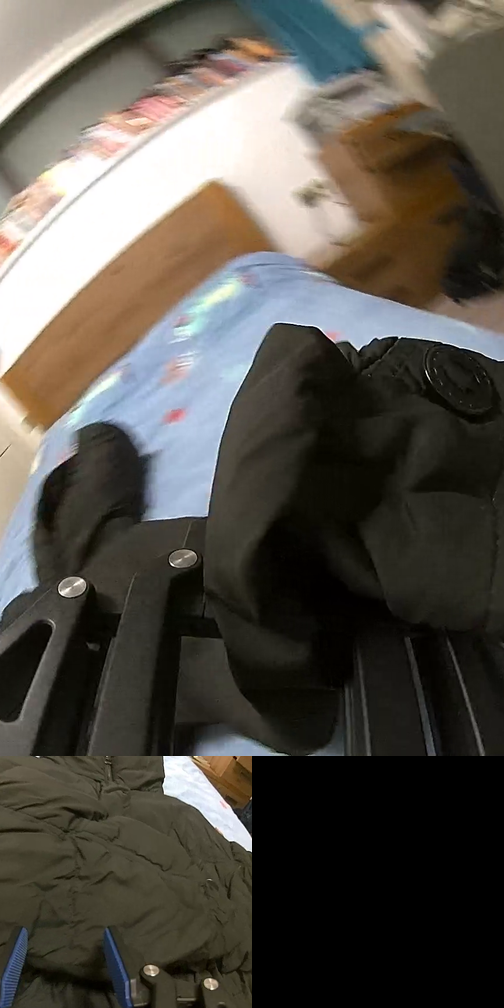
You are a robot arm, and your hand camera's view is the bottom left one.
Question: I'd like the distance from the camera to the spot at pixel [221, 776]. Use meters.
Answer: I'd estimate 1.439m.

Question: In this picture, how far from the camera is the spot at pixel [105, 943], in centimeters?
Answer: Depth: 11.1cm.

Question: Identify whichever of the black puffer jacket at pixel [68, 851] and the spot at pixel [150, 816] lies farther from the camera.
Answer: That would be the spot at pixel [150, 816].

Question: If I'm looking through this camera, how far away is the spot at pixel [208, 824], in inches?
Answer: I'd estimate 15.3in.

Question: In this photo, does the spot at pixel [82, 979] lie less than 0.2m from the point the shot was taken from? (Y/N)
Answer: Y.

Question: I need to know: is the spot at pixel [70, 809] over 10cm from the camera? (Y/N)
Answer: Y.

